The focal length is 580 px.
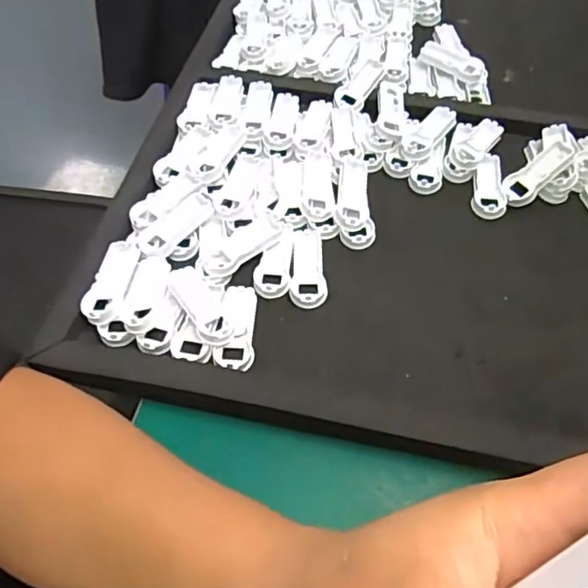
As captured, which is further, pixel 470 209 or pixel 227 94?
pixel 227 94

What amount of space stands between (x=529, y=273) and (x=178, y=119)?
10.93 inches

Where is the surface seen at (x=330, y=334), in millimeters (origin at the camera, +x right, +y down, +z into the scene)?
(22, 24, 351)

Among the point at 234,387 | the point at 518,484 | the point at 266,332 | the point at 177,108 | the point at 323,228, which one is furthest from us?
the point at 177,108

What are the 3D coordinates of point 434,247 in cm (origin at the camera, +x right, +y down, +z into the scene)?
(9.5, -3.2, 39.0)

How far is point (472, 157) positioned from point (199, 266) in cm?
21.2

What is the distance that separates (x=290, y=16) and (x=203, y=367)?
353 mm

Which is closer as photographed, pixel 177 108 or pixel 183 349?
pixel 183 349

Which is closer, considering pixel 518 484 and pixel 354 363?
pixel 518 484

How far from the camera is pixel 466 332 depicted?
0.353 metres

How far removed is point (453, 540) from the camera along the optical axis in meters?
0.164

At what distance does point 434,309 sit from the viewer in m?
0.361

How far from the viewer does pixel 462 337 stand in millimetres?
351

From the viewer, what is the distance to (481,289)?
0.371 m

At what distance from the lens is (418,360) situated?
34.2 cm

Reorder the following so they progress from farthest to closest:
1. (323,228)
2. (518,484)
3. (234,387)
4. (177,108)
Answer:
(177,108) → (323,228) → (234,387) → (518,484)

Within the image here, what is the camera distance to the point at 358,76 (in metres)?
0.456

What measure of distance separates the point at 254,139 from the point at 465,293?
0.626ft

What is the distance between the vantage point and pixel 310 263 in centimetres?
37.7

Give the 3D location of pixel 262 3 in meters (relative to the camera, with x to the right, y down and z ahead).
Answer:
(-0.029, -0.267, 0.523)

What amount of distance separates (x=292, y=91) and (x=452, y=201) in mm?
155

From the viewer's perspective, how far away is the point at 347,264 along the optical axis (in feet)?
1.256

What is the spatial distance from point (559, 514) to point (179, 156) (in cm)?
33.9
